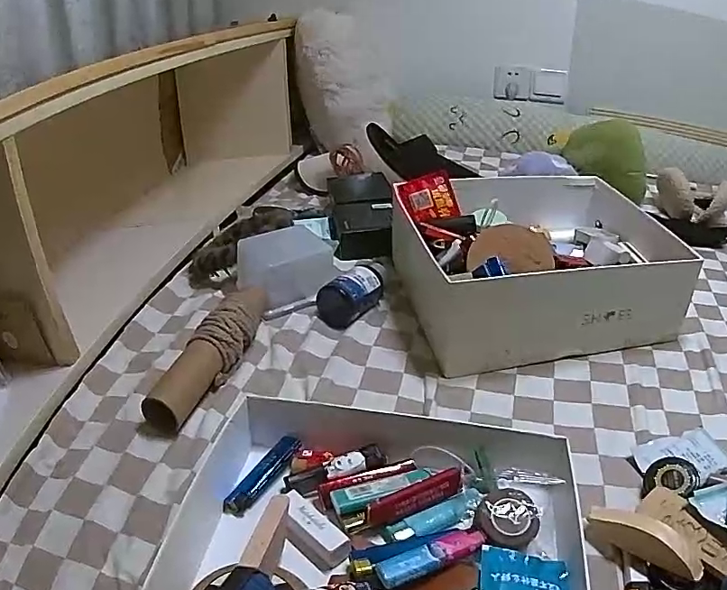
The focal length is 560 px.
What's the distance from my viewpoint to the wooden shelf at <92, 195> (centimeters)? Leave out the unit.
88.4
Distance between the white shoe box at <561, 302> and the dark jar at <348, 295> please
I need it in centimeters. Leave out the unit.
23.0
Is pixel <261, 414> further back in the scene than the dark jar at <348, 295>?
no
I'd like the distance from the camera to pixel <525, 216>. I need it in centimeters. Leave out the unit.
77.0
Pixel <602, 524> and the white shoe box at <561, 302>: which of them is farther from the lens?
white shoe box at <561, 302>
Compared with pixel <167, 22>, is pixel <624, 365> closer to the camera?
yes
